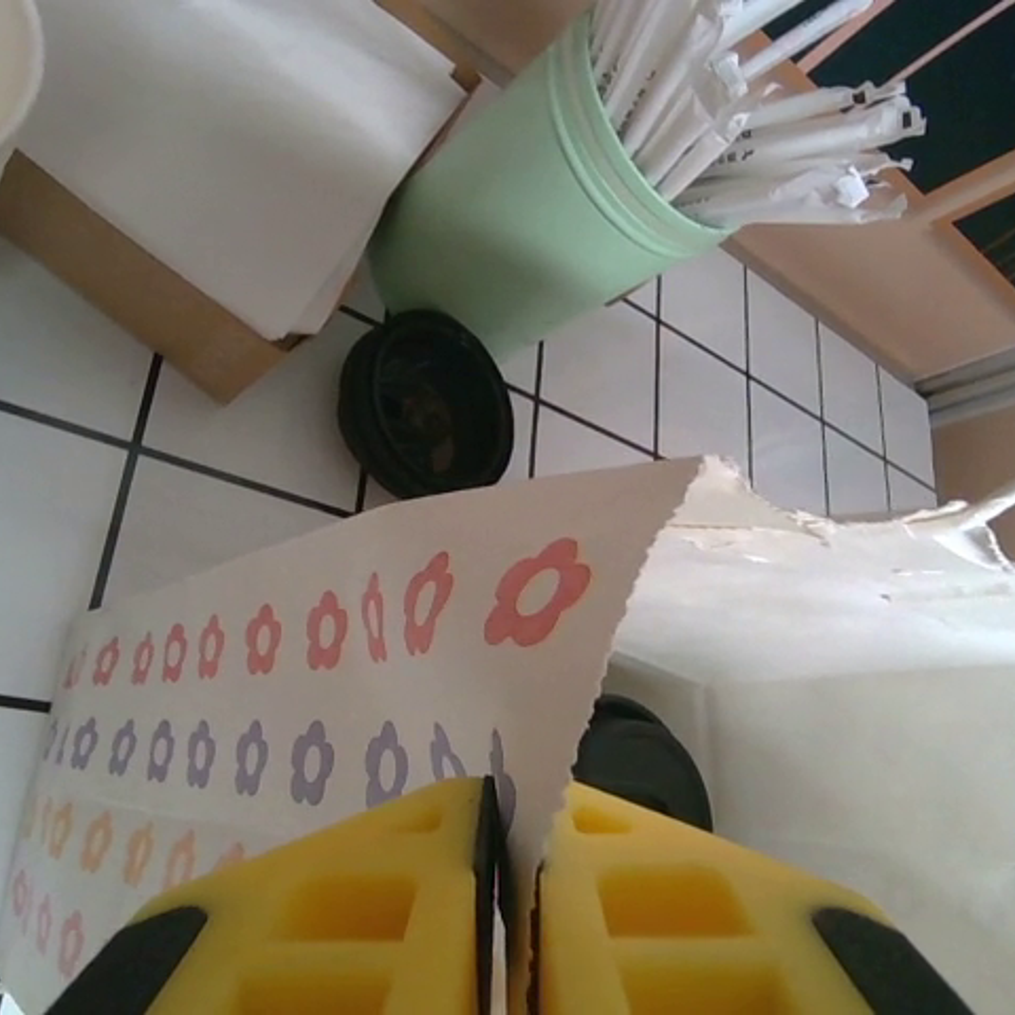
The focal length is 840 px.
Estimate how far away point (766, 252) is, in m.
0.676
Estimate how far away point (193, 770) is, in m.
0.162
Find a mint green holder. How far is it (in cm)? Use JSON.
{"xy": [531, 220], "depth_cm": 34.3}
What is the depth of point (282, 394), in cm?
36.9
